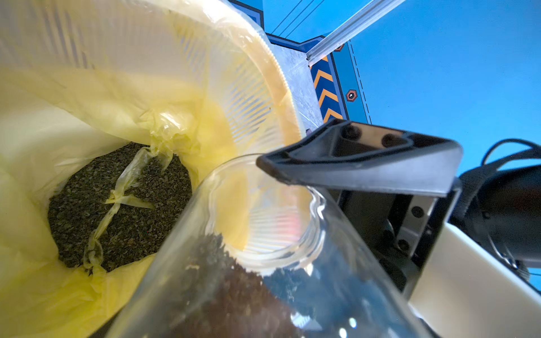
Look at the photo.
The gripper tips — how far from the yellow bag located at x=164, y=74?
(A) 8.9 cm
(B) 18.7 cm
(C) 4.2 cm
B
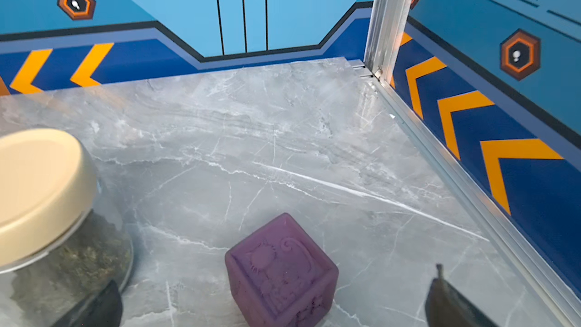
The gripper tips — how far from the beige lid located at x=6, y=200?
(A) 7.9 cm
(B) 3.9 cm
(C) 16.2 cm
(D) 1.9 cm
C
